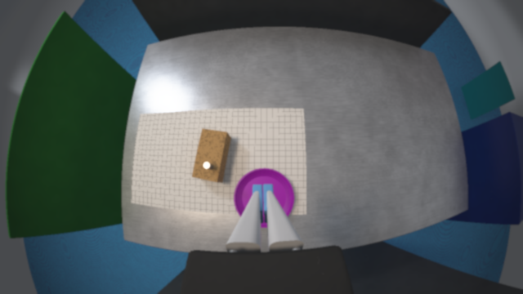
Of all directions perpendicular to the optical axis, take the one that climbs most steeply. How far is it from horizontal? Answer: 12 degrees.
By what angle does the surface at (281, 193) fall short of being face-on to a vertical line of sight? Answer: 2 degrees.
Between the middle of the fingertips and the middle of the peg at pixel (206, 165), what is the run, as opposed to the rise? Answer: 13 centimetres.
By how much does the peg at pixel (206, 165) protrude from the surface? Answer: 3 centimetres.
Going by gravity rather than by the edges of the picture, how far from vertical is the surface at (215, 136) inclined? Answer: 90 degrees.
